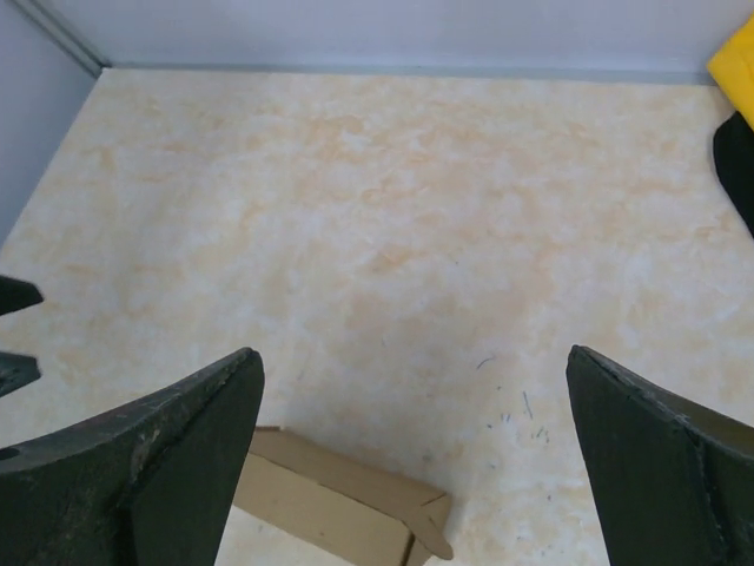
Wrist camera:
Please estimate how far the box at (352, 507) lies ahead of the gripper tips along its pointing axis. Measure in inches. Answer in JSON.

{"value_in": 1.3}

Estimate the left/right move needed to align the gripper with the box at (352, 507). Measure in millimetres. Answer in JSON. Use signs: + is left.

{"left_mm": 50}

